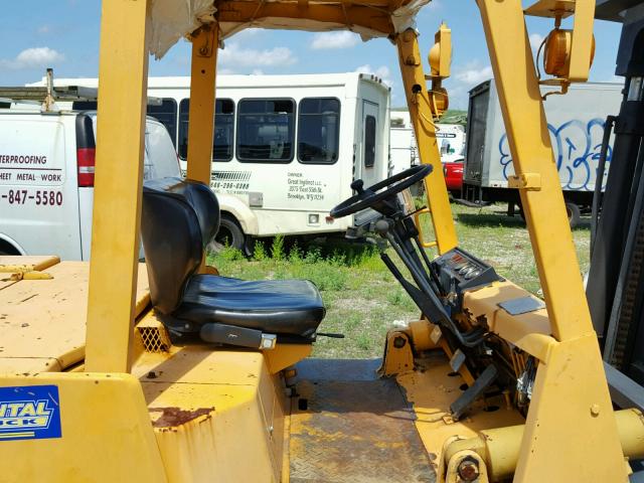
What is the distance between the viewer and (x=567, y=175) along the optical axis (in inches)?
518

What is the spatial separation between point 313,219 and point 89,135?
4.48 m

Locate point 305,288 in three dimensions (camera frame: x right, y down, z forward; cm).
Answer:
(-8, 24, 300)

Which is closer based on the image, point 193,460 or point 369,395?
point 193,460

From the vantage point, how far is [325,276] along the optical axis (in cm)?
823

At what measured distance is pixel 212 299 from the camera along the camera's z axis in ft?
8.30

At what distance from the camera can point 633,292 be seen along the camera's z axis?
8.79 ft

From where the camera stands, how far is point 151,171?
241 inches

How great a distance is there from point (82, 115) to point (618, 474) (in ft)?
17.7

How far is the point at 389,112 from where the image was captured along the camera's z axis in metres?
11.6

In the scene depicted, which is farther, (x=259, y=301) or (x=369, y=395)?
(x=369, y=395)

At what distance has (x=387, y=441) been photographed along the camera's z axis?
2.70m

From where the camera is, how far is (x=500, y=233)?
43.3ft

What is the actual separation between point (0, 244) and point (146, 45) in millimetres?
5103

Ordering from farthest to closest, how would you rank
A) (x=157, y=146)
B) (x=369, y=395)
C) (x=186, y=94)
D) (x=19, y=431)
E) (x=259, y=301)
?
(x=186, y=94)
(x=157, y=146)
(x=369, y=395)
(x=259, y=301)
(x=19, y=431)

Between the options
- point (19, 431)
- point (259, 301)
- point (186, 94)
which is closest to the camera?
point (19, 431)

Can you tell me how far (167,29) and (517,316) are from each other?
67.8 inches

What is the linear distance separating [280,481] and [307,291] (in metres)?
0.95

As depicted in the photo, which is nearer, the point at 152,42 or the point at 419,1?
the point at 152,42

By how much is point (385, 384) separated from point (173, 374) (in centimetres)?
150

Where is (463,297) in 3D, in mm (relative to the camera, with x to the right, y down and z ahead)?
(657, 259, 2744)

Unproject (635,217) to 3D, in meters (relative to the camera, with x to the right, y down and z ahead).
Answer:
(1.41, -0.11, 2.65)

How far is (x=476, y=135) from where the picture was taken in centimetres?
1454
